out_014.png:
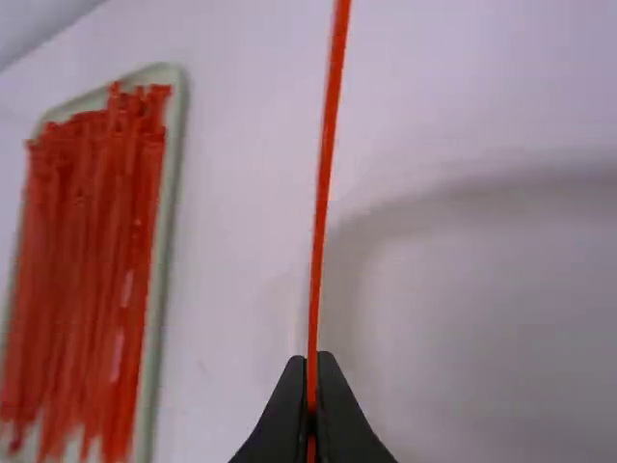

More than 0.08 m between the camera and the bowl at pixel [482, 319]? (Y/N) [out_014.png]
Y
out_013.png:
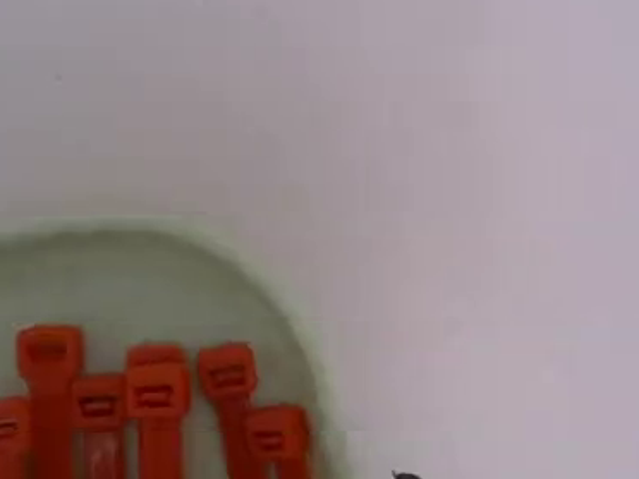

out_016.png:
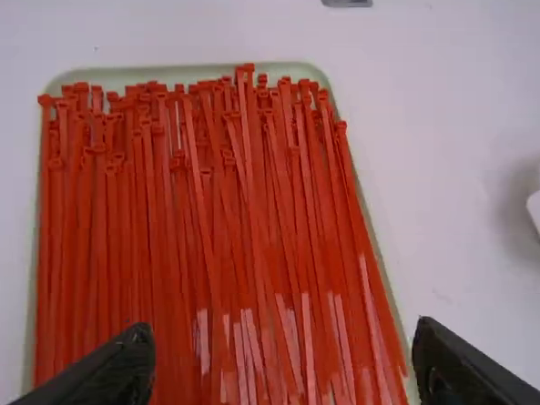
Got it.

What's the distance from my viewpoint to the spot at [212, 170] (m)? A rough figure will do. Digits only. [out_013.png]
0.12
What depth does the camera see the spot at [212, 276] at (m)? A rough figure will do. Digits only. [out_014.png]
0.27
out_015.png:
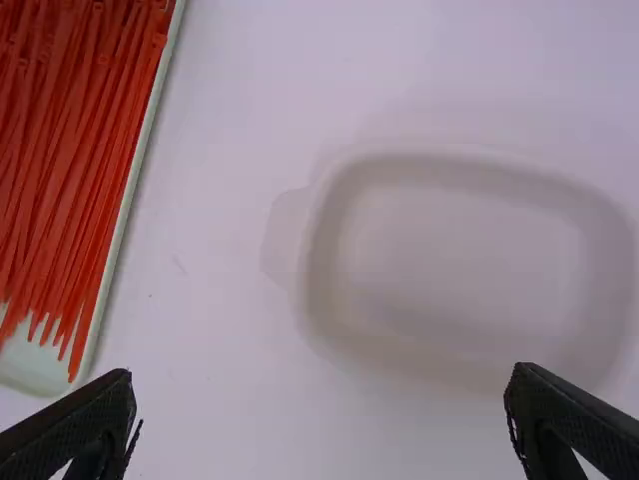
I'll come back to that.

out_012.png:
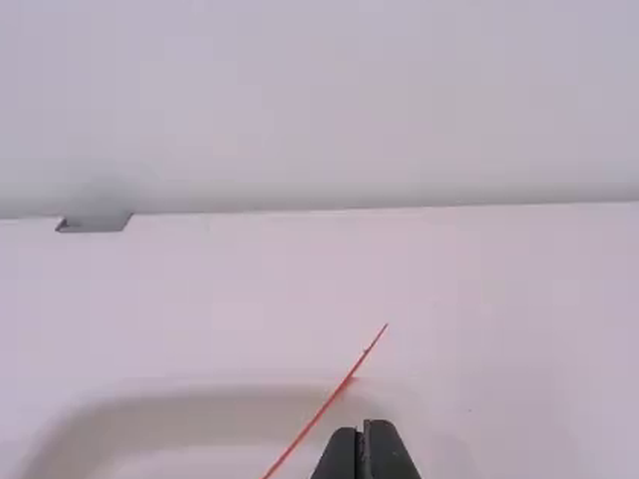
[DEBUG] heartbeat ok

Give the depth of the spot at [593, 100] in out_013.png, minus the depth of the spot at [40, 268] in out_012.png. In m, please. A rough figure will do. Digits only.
-0.38
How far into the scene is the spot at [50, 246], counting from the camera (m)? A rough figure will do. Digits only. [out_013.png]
0.11
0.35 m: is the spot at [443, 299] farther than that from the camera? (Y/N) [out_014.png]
N
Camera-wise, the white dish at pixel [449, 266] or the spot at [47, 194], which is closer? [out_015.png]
white dish at pixel [449, 266]
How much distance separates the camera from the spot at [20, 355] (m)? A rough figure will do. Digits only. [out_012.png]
0.42
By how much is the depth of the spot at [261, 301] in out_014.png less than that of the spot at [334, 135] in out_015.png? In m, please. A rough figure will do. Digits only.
0.04
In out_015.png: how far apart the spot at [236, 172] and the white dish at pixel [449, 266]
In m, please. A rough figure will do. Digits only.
0.17
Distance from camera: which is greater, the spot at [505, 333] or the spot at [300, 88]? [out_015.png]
spot at [300, 88]
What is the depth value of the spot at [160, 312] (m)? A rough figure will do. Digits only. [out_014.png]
0.29
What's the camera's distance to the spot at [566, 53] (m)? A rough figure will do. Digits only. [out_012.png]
0.52
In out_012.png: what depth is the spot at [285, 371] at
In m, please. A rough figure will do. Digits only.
0.39
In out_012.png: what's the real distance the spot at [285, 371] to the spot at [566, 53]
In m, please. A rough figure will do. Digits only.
0.37
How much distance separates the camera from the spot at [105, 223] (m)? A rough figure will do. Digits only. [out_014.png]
0.34
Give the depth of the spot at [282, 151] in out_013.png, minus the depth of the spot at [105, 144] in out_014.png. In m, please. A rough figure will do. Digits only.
-0.23
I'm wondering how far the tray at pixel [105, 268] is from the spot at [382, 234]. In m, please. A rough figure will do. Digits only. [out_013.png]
0.05
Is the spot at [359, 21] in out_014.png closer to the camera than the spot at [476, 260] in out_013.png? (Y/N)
N
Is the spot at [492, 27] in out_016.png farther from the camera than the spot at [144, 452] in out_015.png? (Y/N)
Y
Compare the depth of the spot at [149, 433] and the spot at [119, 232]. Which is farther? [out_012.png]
spot at [119, 232]
